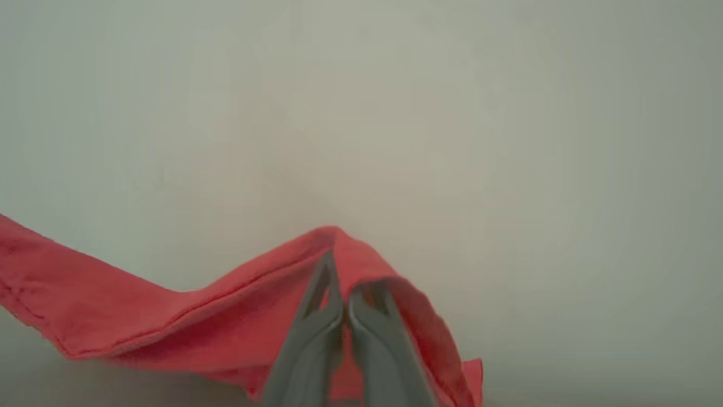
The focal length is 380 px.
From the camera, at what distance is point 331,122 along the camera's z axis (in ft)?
1.41

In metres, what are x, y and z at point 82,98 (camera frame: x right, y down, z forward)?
(-0.409, -0.153, 0.565)

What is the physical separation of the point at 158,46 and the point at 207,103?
90 mm

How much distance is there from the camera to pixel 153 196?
573mm

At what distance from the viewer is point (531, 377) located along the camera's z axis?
0.42 metres

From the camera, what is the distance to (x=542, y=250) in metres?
0.38

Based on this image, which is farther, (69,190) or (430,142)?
(69,190)

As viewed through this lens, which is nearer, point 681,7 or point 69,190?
point 681,7

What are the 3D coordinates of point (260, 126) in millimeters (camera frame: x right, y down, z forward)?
(-120, -91, 465)

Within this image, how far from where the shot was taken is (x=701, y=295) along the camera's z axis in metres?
0.34

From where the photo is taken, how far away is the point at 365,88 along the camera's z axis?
1.323 feet

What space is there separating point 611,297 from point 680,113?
0.18m

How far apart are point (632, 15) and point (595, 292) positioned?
0.25 meters

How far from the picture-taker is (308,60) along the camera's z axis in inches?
16.43

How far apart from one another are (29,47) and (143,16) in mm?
248

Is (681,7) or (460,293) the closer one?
(681,7)

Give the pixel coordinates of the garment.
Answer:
[123,306]

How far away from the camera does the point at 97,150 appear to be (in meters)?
0.59
